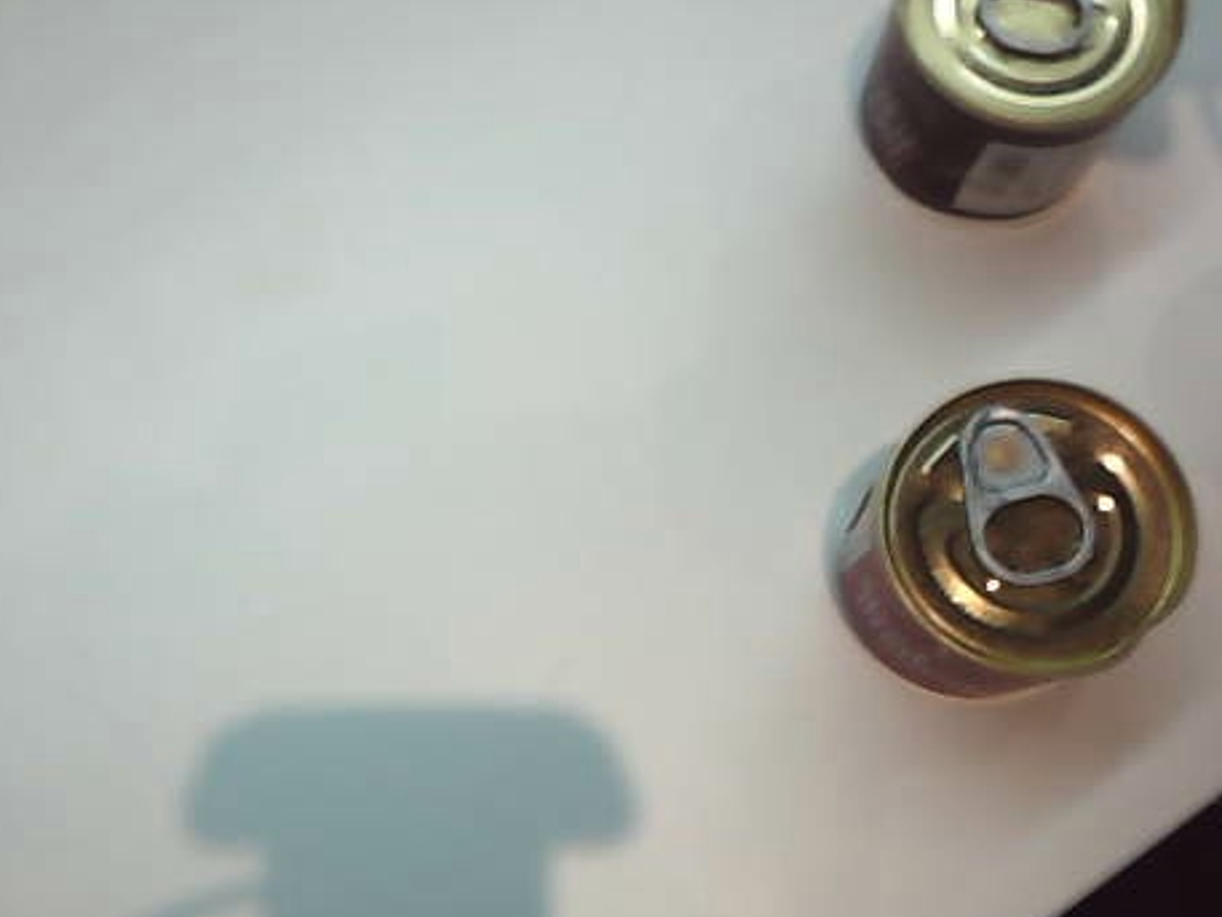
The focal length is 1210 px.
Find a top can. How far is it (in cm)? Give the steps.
Location: (1057, 54)
Endpoints: (913, 56), (1175, 56)
Apparent size = 1175 - 913 = 262 px
Physical size: about 4.8 cm
Depth = focal length * physical size / apparent size = 1210 * 4.8 / 262 = 22.2 cm
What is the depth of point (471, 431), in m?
0.258
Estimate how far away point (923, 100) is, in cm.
23.6
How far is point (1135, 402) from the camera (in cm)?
25.2
